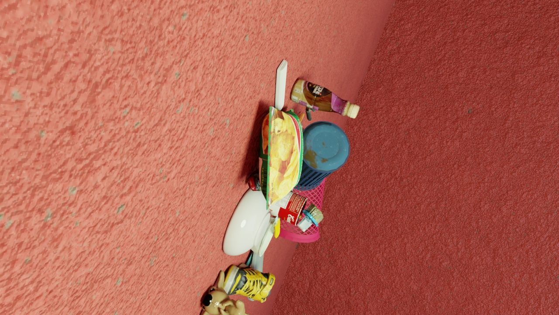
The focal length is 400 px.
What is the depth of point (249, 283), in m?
1.10
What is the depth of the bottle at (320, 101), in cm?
97.5
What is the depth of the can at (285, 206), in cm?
116.2
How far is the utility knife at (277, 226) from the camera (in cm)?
113.4
